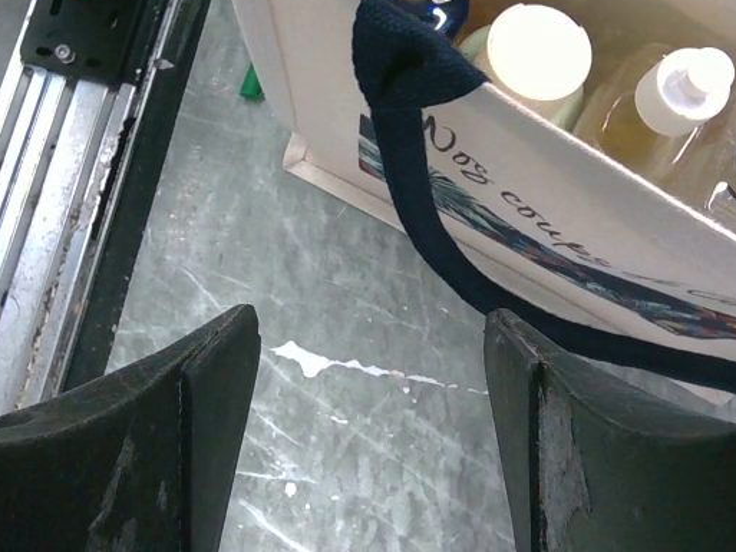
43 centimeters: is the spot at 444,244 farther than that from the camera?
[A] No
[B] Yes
[A] No

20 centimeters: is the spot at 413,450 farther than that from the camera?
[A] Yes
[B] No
[A] Yes

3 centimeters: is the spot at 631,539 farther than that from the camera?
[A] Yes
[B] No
[A] Yes

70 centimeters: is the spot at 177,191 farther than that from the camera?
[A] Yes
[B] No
[B] No

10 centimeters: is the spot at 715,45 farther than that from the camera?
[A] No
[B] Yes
[B] Yes

